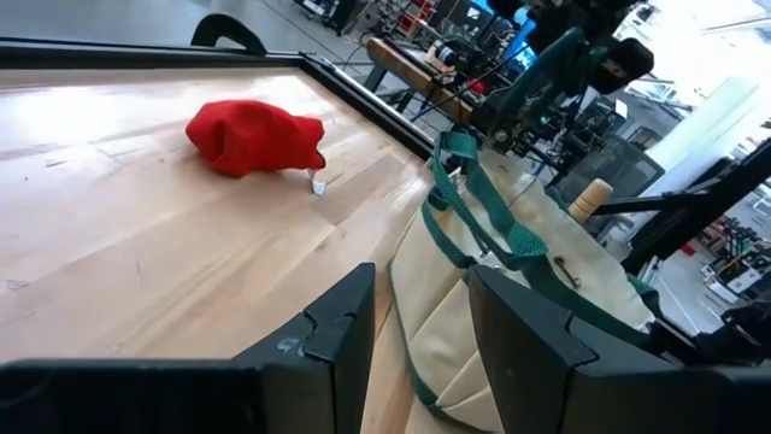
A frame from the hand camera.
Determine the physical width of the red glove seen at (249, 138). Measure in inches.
2.6 inches.
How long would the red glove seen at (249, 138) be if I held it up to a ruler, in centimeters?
12.5 centimeters.
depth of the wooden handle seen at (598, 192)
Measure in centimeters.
34.5 centimeters.
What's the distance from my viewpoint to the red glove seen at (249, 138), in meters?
0.351 meters.
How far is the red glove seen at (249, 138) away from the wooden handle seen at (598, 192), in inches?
12.4 inches.
